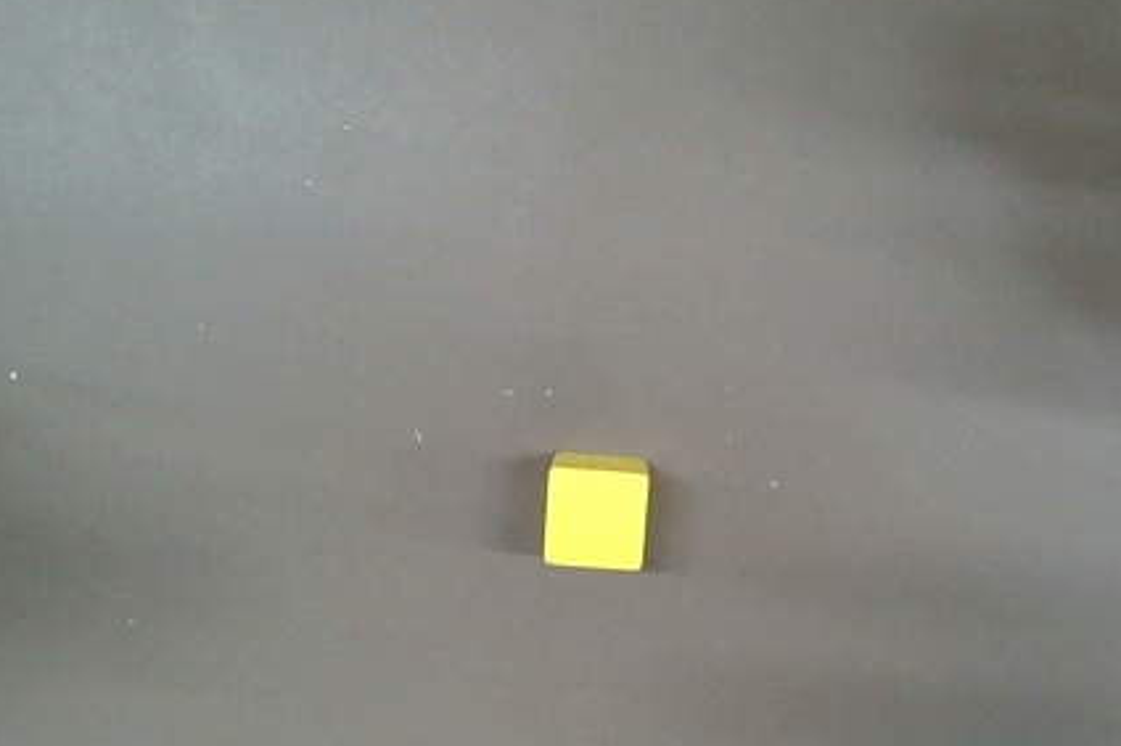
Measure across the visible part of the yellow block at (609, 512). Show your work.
True span ~ 4.8 cm
Opposite edges: (548, 508), (646, 515)
Span in the image = sqrt((646 - 548)**2 + (515 - 508)**2) = 98 px
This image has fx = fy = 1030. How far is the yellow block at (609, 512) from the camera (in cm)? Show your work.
Distance from the camera = focal length * true span / span in the image = 1030 * 4.8 / 98 = 50.4 cm
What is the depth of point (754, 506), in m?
0.558
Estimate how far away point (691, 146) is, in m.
0.529
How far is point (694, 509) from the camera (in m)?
0.558
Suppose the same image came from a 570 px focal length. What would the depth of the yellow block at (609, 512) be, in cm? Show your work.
Distance from the camera = focal length * true span / span in the image = 570 * 4.8 / 98 = 27.9 cm
